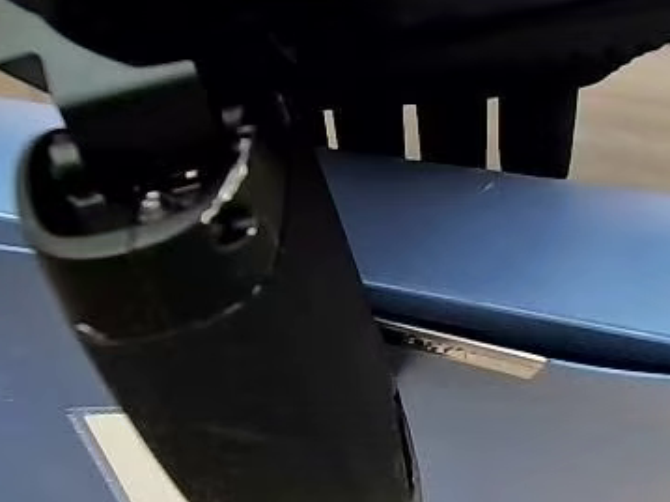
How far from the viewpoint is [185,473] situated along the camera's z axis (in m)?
0.071

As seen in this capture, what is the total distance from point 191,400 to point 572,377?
5.4 centimetres

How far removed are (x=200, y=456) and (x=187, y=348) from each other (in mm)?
18

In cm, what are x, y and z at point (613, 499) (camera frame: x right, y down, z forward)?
(5.3, 4.8, 10.4)

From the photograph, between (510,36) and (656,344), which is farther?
(656,344)

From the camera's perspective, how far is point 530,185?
93mm

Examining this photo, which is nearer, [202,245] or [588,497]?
[202,245]

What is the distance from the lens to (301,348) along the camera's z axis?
6.1cm

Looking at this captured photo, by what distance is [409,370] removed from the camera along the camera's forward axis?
0.088 meters

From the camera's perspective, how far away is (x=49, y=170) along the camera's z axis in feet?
0.196

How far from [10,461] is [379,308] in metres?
0.104

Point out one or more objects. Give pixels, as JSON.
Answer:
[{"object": "blue folder", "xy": [650, 372]}]

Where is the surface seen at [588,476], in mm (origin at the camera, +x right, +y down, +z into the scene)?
(47, 42, 101)

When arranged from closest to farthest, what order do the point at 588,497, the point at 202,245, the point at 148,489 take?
the point at 202,245
the point at 588,497
the point at 148,489

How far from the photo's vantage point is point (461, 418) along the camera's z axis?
0.310ft

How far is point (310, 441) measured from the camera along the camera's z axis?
0.220 ft

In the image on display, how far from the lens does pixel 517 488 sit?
107 millimetres

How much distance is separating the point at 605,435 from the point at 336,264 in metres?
0.061
